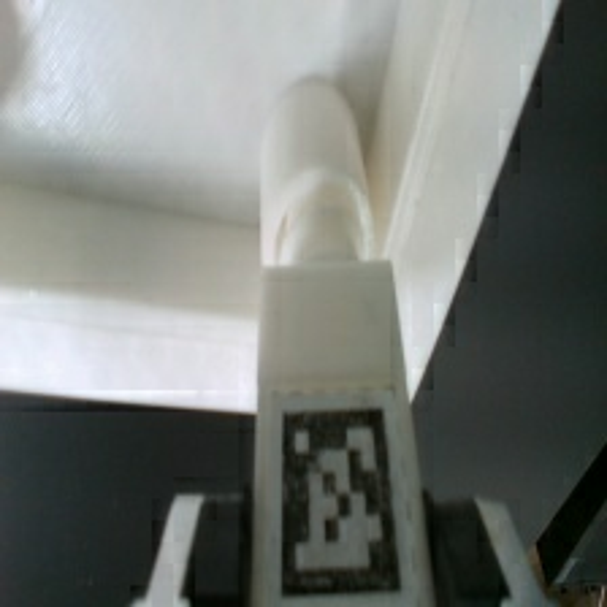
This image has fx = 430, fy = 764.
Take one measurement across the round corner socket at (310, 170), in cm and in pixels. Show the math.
Real span ~ 2.9 cm
Edges: (262, 173), (362, 168)
Apparent span = sqrt((362 - 262)**2 + (173 - 168)**2) = 100 px
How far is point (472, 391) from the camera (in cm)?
20.8
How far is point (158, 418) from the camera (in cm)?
19.5
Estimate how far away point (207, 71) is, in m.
0.126
